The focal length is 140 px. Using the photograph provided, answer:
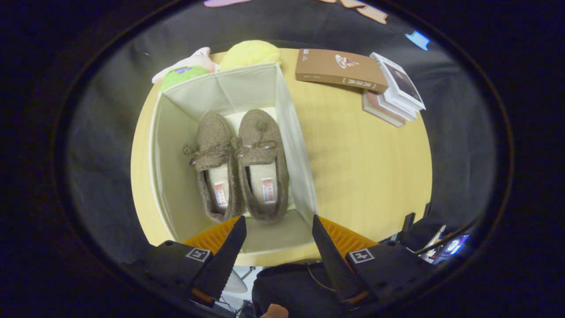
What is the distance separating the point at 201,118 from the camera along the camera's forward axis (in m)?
0.27

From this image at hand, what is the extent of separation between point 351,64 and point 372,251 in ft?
1.57

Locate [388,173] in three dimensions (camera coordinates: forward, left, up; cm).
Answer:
(34.5, -29.8, -3.1)

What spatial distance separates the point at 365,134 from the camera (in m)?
0.35

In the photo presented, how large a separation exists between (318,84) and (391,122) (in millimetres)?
270

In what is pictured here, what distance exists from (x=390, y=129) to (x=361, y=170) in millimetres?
207

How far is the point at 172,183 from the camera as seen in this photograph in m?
0.17

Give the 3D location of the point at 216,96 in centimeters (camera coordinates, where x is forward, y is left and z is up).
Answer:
(21.6, 13.0, 14.5)

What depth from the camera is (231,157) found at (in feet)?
0.80

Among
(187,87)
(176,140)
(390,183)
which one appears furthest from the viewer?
(390,183)

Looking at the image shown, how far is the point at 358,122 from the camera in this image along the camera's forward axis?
1.171 ft

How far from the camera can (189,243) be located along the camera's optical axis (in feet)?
0.25

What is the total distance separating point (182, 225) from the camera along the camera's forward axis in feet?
0.53

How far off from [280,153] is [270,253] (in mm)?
293

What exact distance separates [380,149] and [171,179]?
49.0 centimetres

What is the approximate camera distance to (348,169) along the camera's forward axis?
0.34 metres

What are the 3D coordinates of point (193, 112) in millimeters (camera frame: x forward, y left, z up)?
(239, 193, 125)

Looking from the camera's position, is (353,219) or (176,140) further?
(353,219)

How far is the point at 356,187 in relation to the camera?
333 millimetres

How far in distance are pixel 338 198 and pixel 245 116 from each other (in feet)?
0.97

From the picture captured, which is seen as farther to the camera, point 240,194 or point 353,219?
point 353,219

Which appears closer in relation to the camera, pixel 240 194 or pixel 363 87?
pixel 240 194

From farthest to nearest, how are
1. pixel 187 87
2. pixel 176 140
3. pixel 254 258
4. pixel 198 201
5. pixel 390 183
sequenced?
pixel 390 183, pixel 254 258, pixel 198 201, pixel 176 140, pixel 187 87
